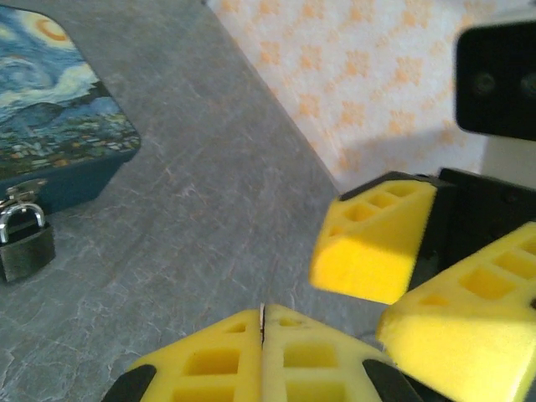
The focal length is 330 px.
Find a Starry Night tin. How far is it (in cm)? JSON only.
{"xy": [50, 126], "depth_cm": 20.1}
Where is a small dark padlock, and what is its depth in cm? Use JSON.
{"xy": [24, 244], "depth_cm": 20.2}
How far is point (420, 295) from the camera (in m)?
0.09
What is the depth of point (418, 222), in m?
0.14
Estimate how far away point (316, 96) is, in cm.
68.5
